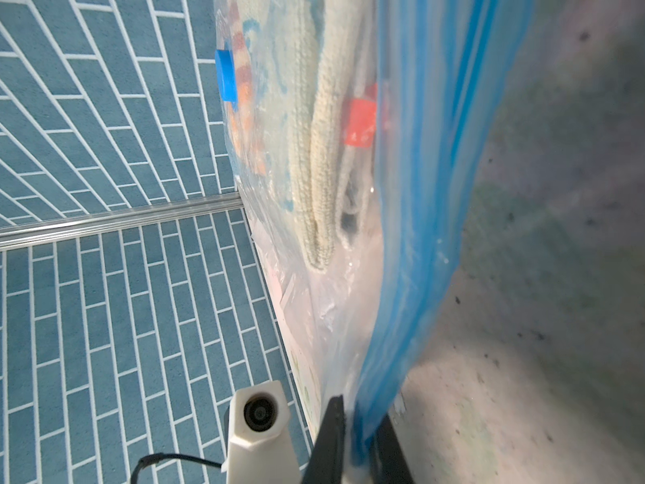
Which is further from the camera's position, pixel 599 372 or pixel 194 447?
pixel 194 447

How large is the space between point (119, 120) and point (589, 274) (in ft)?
2.183

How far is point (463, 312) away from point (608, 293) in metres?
0.047

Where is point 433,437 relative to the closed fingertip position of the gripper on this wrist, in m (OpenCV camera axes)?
(0.046, 0.040, 0.038)

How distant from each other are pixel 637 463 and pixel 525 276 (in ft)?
0.149

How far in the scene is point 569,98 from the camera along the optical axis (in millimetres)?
55

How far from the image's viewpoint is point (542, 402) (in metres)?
0.074

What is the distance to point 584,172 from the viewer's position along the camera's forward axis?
2.16 inches

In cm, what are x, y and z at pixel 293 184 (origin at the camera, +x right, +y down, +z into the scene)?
(-1.4, -2.7, 14.6)

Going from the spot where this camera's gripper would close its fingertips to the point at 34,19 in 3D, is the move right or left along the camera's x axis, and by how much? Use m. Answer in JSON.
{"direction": "left", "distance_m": 0.361}

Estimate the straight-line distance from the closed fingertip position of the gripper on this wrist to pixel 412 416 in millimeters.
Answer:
79

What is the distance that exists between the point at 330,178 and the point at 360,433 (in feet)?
0.312

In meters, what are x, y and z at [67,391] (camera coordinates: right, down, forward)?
(-0.494, 0.273, 0.582)

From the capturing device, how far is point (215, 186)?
2.586ft

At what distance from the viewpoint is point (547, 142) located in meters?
0.061

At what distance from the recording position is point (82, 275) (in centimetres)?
66.5

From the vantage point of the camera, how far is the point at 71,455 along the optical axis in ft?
1.795

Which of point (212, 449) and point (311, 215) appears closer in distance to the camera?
point (311, 215)

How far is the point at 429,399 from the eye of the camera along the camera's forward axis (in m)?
0.128

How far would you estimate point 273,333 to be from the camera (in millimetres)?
705

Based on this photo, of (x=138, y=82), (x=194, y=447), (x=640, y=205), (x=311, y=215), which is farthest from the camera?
(x=194, y=447)

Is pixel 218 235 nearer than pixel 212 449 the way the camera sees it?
No

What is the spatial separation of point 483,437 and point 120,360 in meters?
0.728

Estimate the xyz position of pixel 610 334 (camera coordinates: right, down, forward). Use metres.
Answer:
(0.066, 0.020, 0.055)

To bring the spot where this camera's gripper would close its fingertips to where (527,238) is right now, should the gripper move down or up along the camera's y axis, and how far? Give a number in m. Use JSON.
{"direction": "up", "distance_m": 0.055}

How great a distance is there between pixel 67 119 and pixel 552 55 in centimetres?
66.3

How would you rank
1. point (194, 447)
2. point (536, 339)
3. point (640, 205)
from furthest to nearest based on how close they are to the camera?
point (194, 447) > point (536, 339) > point (640, 205)
